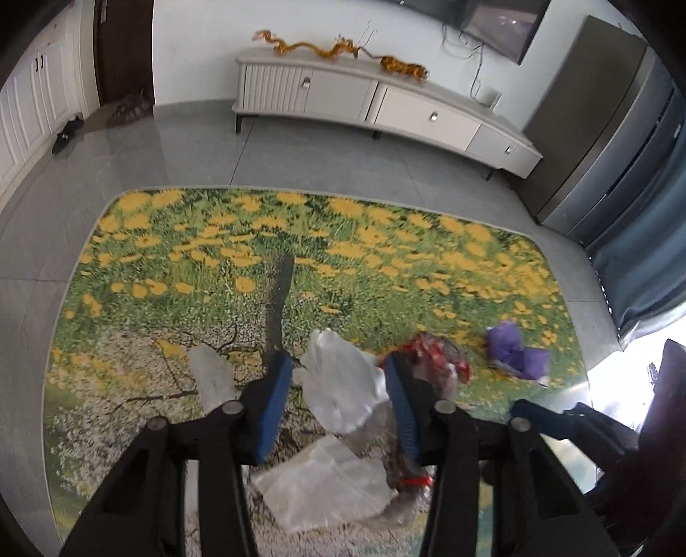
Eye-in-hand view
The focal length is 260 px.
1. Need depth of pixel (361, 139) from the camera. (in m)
around 1.231 metres
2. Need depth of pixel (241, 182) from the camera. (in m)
around 0.877 metres
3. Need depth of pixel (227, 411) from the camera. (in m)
around 0.073 metres
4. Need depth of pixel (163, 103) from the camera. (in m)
around 0.993 metres
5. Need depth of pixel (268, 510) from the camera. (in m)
around 0.114 metres
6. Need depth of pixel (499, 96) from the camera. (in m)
around 1.043 metres
